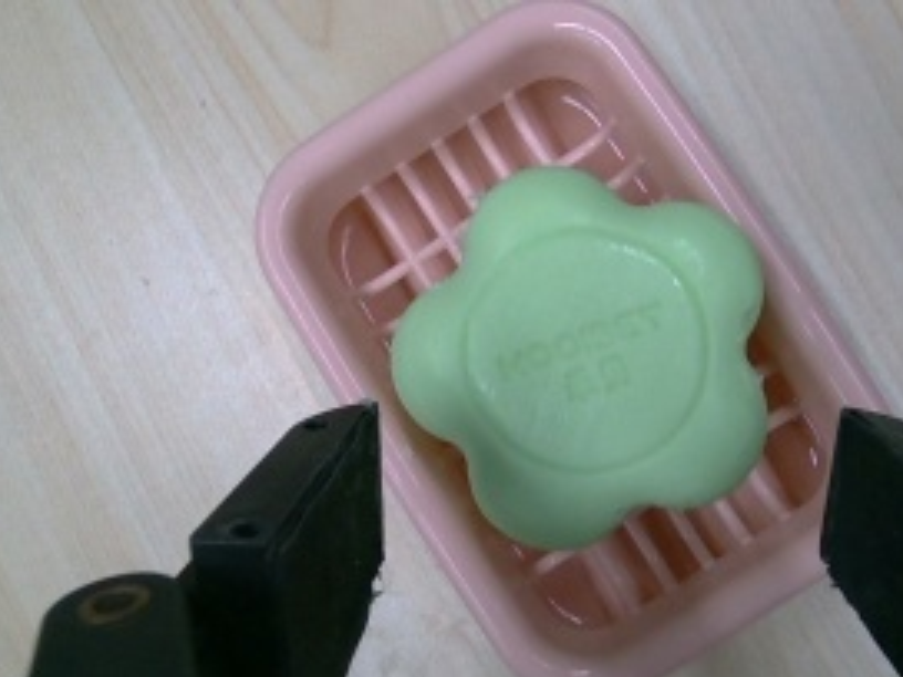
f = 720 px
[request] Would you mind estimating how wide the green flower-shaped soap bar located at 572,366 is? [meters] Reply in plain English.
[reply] The estimated width of the green flower-shaped soap bar located at 572,366 is 0.057 meters.
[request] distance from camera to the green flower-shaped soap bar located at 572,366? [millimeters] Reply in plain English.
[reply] From the viewpoint of this photo, the green flower-shaped soap bar located at 572,366 is 111 millimeters away.
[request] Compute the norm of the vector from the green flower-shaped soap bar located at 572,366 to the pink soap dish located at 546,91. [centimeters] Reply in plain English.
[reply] The distance separating the green flower-shaped soap bar located at 572,366 and the pink soap dish located at 546,91 is roughly 6.6 centimeters.
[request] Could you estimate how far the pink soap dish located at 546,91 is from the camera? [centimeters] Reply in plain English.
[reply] The pink soap dish located at 546,91 lies at roughly 14.4 centimeters from the camera.
